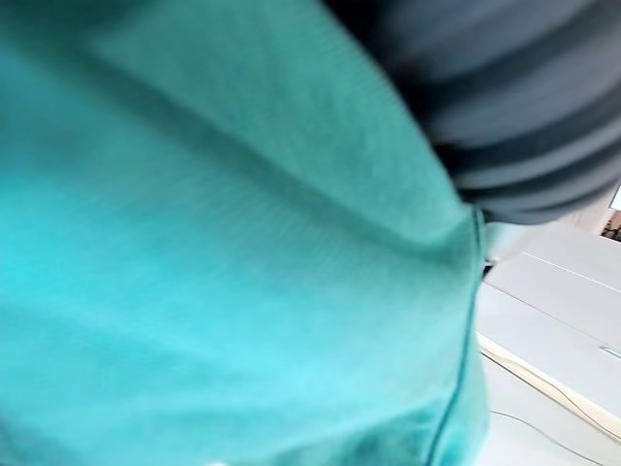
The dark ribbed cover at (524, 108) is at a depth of 5.9 cm.
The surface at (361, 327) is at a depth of 7.6 cm.
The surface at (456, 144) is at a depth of 7.0 cm.
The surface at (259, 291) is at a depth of 6.4 cm.
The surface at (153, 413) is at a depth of 7.6 cm.
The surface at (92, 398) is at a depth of 6.9 cm.
